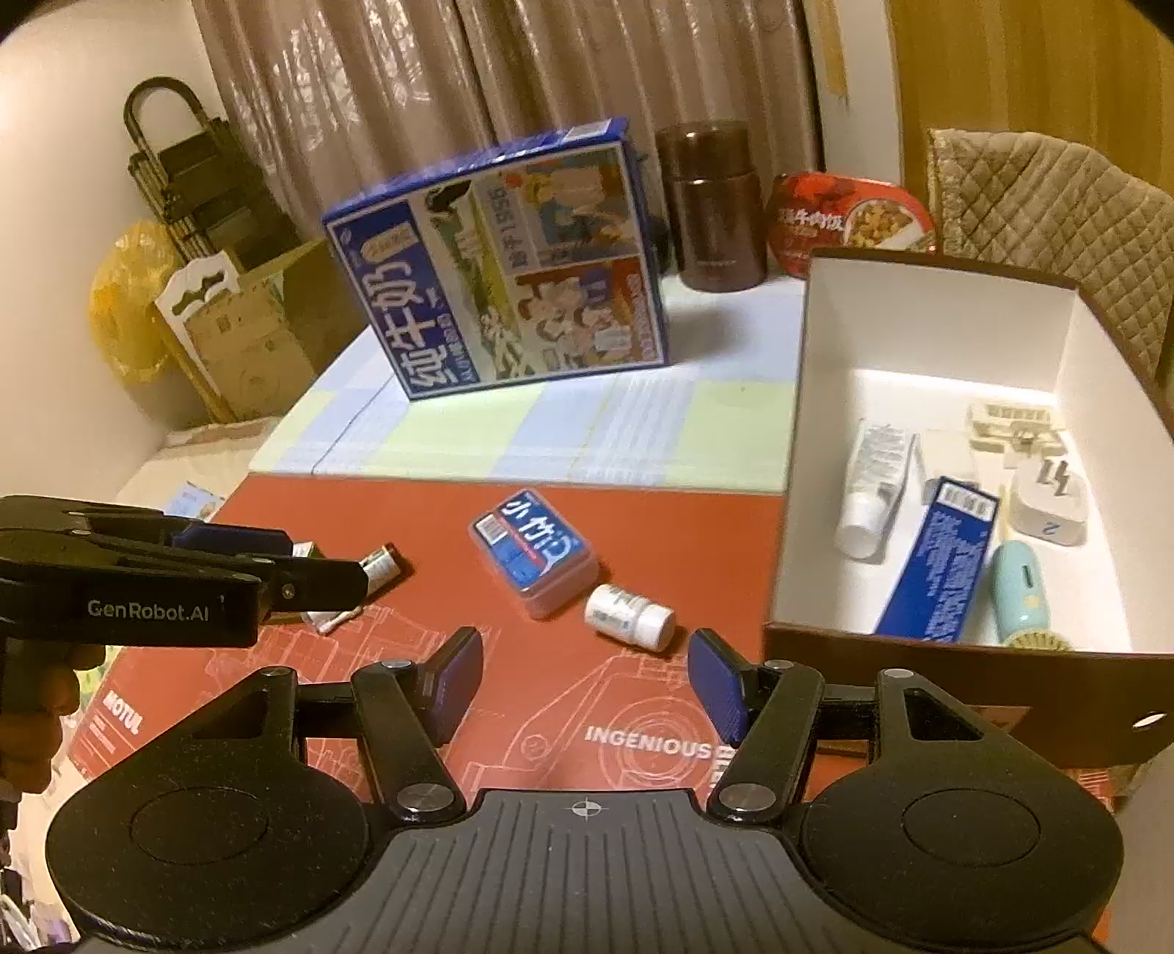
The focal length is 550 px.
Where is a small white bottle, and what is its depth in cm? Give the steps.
Pixel: (631, 614)
Opposite edges: (586, 602), (673, 635)
Apparent size = √((673 - 586)² + (635 - 602)²) = 93 px
Physical size ≈ 5.2 cm
Distance = focal length × physical size / apparent size = 550 × 5.2 / 93 = 30.8 cm
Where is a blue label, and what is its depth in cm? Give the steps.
Pixel: (533, 550)
Opposite edges: (494, 560), (558, 513)
Apparent size = √((558 - 494)² + (560 - 513)²) = 79 px
Physical size ≈ 5.1 cm
Distance = focal length × physical size / apparent size = 550 × 5.1 / 79 = 35.5 cm
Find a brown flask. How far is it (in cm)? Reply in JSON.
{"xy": [715, 205], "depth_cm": 51.6}
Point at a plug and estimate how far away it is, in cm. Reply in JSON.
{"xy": [1045, 500], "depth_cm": 26.2}
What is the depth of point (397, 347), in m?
0.511
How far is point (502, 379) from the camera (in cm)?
52.8
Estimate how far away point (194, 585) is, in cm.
11.1
